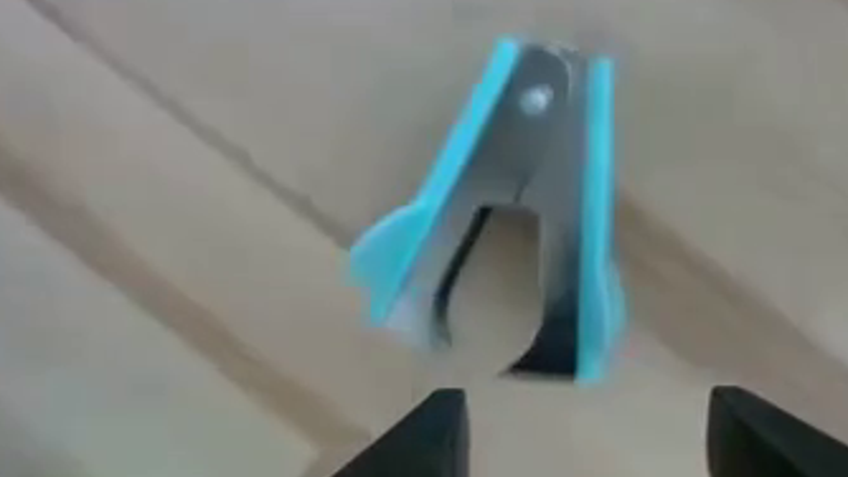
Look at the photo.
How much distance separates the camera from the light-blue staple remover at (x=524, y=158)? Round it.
14 centimetres
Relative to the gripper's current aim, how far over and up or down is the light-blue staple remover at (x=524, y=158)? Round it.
1 centimetre left and 3 centimetres up
